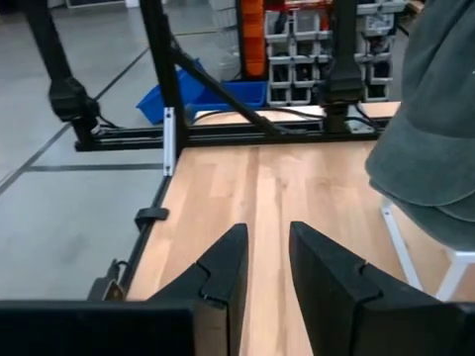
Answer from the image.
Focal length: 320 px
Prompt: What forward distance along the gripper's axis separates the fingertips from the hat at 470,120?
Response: 21.2 centimeters.

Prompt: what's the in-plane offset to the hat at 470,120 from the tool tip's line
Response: 21.7 centimeters to the right and 0.2 centimeters up.

